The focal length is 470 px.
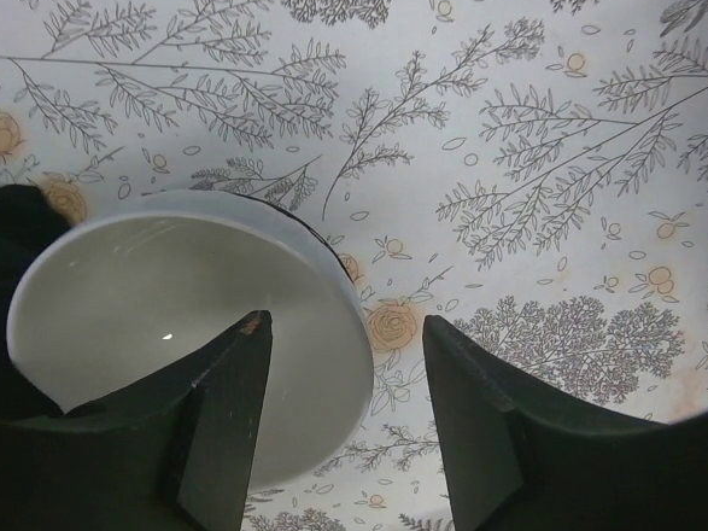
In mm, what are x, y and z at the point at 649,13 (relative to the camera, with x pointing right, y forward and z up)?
(130, 207, 111)

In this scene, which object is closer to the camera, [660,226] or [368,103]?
[368,103]

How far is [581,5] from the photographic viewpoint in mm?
206

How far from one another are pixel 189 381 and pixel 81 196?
0.180 meters

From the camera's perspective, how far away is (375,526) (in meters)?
0.292

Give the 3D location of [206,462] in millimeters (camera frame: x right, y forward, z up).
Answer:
(-27, 86, -36)

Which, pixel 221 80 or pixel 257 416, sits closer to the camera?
pixel 257 416

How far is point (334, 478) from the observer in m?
0.280

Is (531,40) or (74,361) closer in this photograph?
(74,361)

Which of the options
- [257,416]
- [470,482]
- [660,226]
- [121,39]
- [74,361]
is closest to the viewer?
[470,482]

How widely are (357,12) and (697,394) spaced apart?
274 mm

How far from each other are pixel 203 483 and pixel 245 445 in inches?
1.29

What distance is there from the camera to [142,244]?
14.5cm

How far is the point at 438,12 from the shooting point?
20.6cm

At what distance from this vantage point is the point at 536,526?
65 millimetres

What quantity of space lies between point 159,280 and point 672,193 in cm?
23.7

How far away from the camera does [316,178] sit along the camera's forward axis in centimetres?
22.6

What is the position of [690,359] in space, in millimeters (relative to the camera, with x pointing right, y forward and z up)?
(186, 260, -52)

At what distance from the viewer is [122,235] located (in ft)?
0.453

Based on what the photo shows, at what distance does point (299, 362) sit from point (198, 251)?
0.051 meters

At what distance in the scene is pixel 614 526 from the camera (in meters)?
0.049

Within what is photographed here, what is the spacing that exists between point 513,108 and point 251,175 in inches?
4.97

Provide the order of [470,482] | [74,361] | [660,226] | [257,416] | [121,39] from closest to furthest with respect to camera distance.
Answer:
[470,482] → [257,416] → [74,361] → [121,39] → [660,226]
